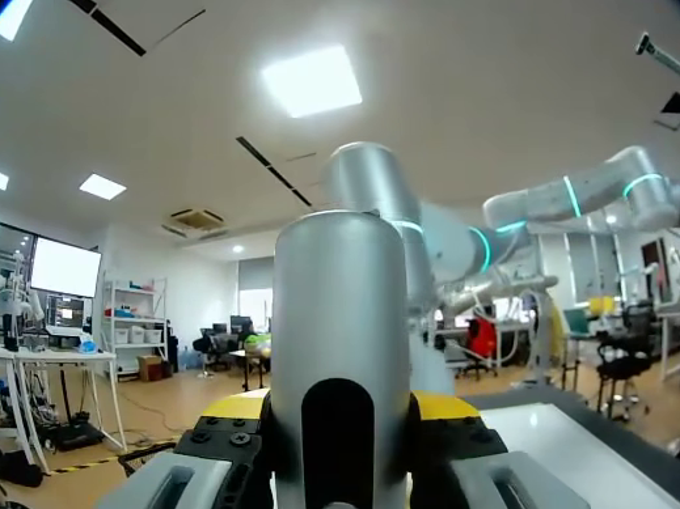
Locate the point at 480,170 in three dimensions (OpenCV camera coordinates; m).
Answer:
(1.670, -1.036, 2.932)

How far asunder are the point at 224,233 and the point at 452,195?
3779 mm

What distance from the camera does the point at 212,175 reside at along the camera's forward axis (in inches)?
113.59

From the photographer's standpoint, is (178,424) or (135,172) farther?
(135,172)

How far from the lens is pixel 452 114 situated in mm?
2088

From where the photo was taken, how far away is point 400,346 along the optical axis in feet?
0.285

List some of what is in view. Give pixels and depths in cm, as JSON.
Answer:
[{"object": "inspection probe", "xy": [341, 381], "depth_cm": 7.5}]

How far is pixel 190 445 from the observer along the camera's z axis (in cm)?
5.7

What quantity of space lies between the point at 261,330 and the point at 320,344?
18.660ft

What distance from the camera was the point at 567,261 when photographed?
404.2 centimetres

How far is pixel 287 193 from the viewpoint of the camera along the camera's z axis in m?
3.488

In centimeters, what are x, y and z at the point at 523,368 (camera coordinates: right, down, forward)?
(290.8, 175.6, 341.7)

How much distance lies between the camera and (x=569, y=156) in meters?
2.289

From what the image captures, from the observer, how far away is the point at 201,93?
5.576ft

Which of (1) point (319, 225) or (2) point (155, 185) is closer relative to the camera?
(1) point (319, 225)

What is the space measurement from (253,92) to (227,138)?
2.108 feet

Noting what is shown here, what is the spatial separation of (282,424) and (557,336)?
2.573m

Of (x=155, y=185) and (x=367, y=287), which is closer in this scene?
(x=367, y=287)
